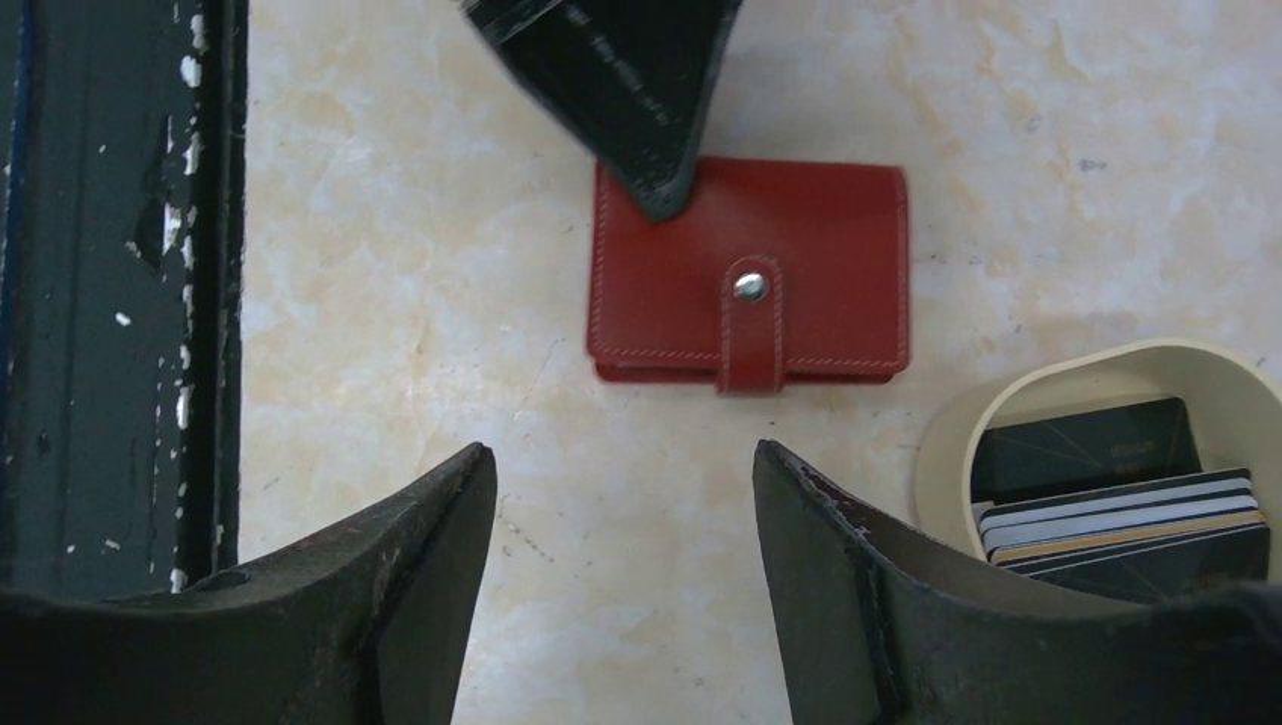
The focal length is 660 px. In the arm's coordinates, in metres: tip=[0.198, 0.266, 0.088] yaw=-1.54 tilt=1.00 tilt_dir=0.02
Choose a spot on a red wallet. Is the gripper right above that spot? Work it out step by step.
Red wallet: at (750, 293)
Going straight down, the gripper lands at: (622, 456)
Error right in the picture: about 0.041 m
Error up in the picture: about 0.051 m
Picture right, in the arm's axes = (cos(yaw), sin(yaw)) = (cos(-1.54), sin(-1.54)) = (0.031, -1.000)
Picture up, in the arm's axes = (-sin(yaw), cos(yaw)) = (1.000, 0.031)
Move = error right * picture right + error up * picture up = 0.041 * (0.031, -1.000) + 0.051 * (1.000, 0.031) = (0.052, -0.039) m
Goal = tip + move = (0.198, 0.266) + (0.052, -0.039) = (0.250, 0.227) m
Distance to move = sqrt(0.052^2 + (-0.039)^2) = 0.065 m
Lined up (within 0.02 m)? 0.065 >= 0.02, so no
